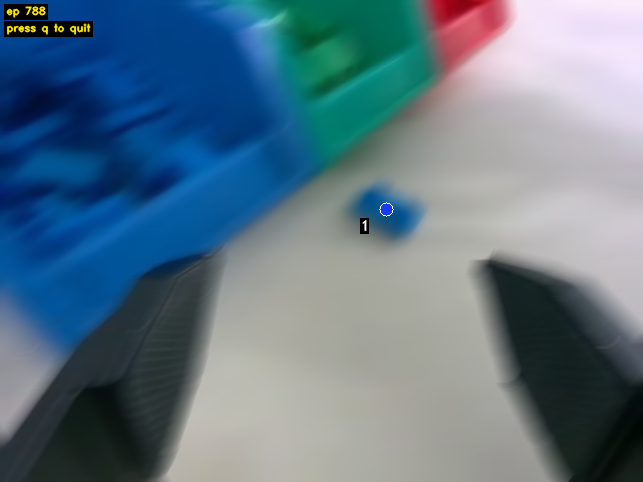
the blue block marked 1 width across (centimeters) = 1.5
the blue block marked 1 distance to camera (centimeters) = 19.2
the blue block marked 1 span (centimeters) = 2.9
